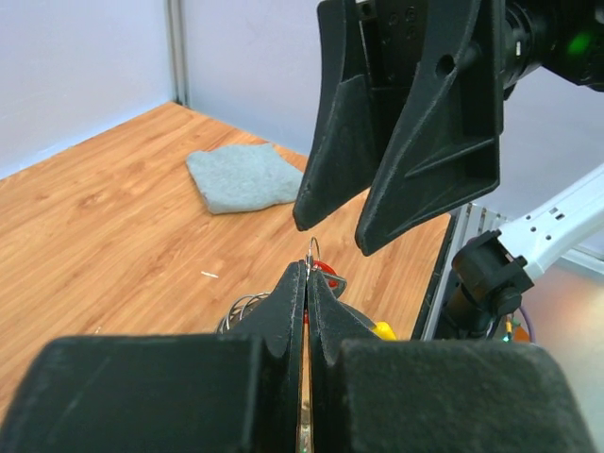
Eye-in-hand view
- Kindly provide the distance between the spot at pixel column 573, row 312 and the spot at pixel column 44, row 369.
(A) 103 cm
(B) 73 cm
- B
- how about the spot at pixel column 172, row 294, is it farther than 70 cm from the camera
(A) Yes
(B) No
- B
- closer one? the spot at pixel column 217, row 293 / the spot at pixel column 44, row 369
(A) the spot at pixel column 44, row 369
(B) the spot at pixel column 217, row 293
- A
